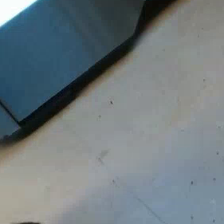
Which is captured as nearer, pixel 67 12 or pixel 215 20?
pixel 67 12

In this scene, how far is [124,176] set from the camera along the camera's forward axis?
183 mm

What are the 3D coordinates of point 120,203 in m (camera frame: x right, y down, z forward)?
(0.003, 0.034, 0.178)

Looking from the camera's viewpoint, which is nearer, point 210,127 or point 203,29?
point 210,127

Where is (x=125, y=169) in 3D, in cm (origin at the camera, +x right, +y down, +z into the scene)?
(0.5, 2.2, 18.4)

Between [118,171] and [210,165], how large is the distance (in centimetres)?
3.5

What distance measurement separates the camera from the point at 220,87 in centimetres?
19.4

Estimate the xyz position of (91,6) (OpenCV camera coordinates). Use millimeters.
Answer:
(-7, -37, 175)

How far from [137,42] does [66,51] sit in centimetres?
4.5

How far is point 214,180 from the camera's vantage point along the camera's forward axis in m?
0.17

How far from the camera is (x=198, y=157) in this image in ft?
0.59

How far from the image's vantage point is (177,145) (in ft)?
0.61

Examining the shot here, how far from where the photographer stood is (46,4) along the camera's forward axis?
164 mm

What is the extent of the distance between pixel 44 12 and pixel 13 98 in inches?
1.25

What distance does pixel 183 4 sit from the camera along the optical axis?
0.718ft

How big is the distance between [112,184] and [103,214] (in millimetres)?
12

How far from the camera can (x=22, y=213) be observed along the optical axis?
0.18 metres

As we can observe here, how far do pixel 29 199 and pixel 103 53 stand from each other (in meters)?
0.06

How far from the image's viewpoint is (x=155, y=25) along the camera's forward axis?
0.707ft

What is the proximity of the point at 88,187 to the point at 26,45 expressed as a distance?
2.22 inches
